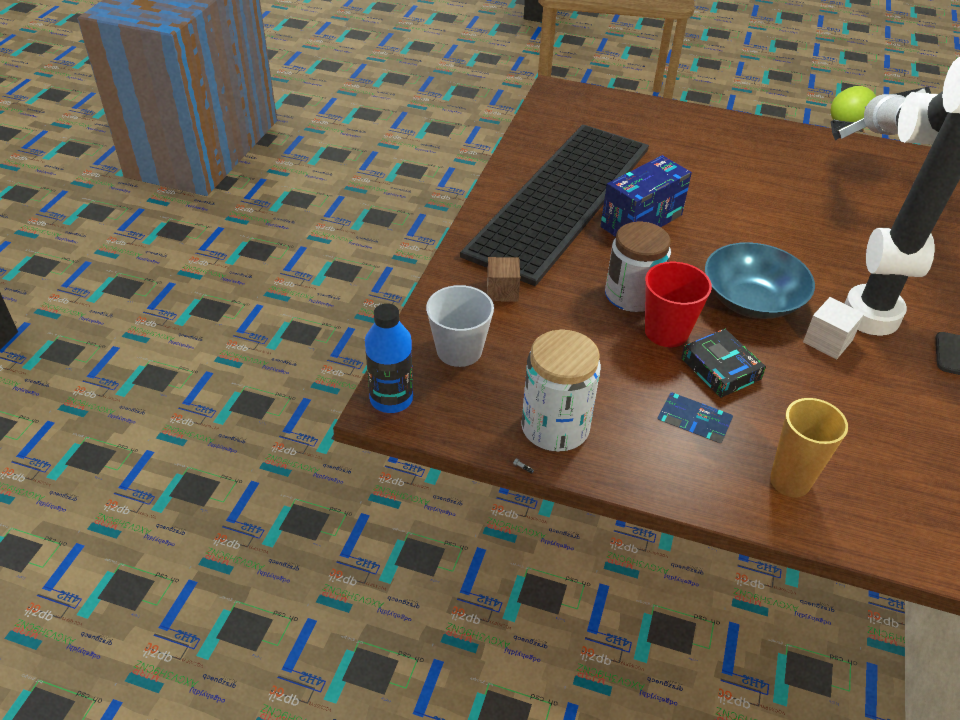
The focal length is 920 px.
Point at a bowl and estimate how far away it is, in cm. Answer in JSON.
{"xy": [759, 280], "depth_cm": 137.8}
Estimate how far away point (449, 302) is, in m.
1.245
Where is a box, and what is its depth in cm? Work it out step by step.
Pixel: (723, 362)
Opposite edges: (700, 339), (746, 385)
Size in pixels = √((746 − 700)² + (385 − 339)²) = 65 px
Real size ≈ 8.8 cm
Distance = focal length × real size / size in pixels = 920 × 8.8 / 65 = 124.6 cm
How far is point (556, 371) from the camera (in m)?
1.050
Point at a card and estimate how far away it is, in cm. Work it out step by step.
Pixel: (695, 417)
Opposite edges: (664, 405), (727, 429)
Size in pixels = √((727 − 664)² + (429 − 405)²) = 67 px
Real size ≈ 8.4 cm
Distance = focal length × real size / size in pixels = 920 × 8.4 / 67 = 115.3 cm
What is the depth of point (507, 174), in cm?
156.6
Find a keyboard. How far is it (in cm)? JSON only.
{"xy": [556, 202], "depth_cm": 148.4}
